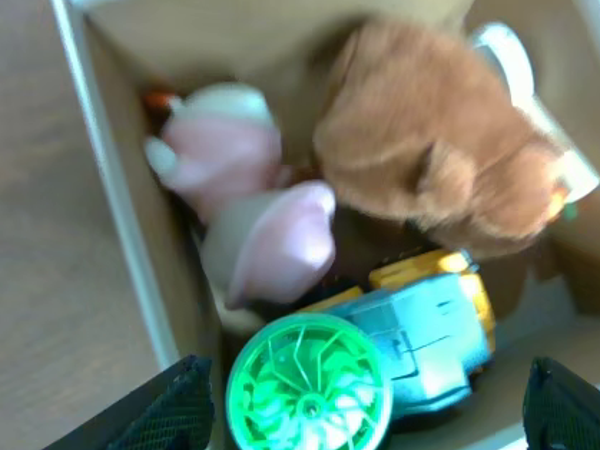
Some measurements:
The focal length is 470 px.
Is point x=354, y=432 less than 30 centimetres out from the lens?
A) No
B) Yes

B) Yes

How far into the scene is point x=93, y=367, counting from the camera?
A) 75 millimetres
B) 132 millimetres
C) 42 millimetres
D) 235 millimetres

D) 235 millimetres

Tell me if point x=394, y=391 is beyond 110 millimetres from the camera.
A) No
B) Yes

B) Yes

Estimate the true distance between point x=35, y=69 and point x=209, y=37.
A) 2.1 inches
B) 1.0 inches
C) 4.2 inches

C) 4.2 inches

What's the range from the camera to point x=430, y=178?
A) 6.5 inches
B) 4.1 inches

A) 6.5 inches

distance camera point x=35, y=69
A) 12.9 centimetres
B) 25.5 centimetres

B) 25.5 centimetres

